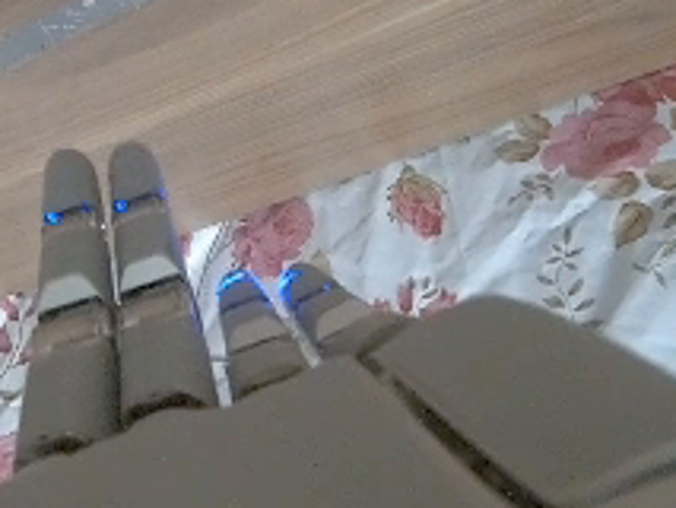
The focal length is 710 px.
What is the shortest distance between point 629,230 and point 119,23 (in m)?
0.306

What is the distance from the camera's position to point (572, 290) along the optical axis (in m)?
0.448

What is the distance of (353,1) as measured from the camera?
317 mm

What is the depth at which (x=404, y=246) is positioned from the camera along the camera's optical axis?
486 mm

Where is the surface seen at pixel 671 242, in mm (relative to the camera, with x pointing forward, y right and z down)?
(445, 167, -7)

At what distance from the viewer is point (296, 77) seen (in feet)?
1.192

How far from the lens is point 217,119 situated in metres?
0.375

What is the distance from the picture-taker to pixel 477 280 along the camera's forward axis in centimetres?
46.9

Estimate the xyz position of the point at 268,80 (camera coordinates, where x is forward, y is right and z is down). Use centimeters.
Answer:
(35.7, -3.7, -8.0)

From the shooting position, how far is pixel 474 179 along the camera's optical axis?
492 millimetres

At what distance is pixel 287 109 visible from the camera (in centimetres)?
38.9

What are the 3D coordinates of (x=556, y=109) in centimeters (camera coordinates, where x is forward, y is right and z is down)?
(49.4, 12.6, -8.3)

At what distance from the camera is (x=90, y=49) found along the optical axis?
0.934ft
